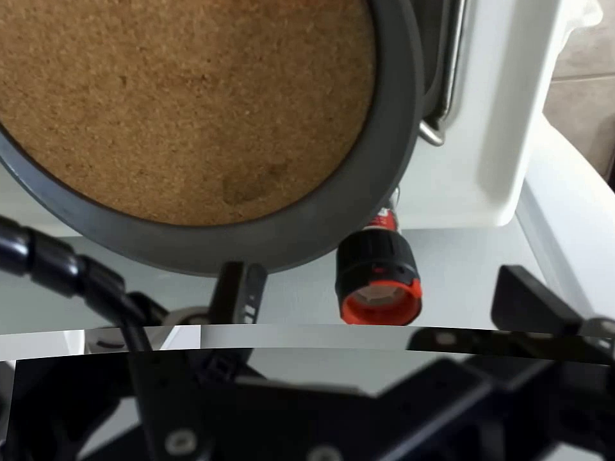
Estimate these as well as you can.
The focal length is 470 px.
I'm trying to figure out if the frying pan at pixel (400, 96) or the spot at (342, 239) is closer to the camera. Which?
The frying pan at pixel (400, 96).
